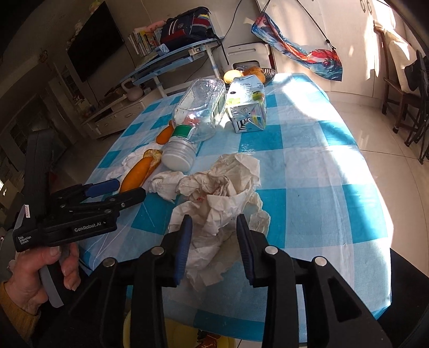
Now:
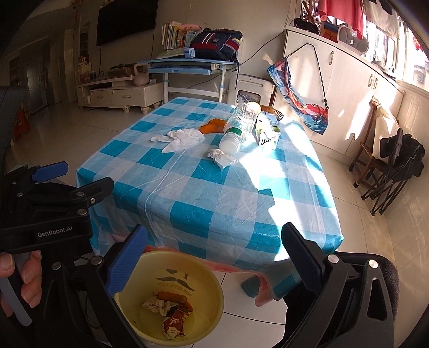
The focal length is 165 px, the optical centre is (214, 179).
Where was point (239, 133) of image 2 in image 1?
[185, 133]
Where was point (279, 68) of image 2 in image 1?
[262, 24]
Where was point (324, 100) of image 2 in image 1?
[327, 41]
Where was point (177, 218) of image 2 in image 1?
hidden
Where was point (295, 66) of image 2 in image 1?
[278, 16]
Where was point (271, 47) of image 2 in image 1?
[246, 6]
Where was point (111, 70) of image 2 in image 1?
[106, 97]
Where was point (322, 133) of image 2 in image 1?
[340, 79]
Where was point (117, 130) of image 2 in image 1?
hidden
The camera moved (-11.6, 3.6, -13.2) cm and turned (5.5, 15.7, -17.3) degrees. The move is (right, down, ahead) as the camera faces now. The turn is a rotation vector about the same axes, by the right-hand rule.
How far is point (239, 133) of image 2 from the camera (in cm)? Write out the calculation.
Same point in image 1: (185, 133)
Lens distortion: small
Corrected for the turn = (185, 133) rotated by (-5.5, -15.7, 17.3) degrees = (151, 133)
Parallax in x = 151 − 239 = -88 px
Pixels from centre = 151 − 214 = -63 px
Depth = (focal length × move right − pixels from centre × move ahead) / parallax = (165 × (-11.6) − (-63) × (-13.2)) / (-88) = (-1914 − 831.6) / (-88) = -2745.6 / (-88) = 31.2 cm
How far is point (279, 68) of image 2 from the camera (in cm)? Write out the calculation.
Same point in image 1: (262, 24)
Lens distortion: too large to triangulate
Depth ≈ 93.0 cm
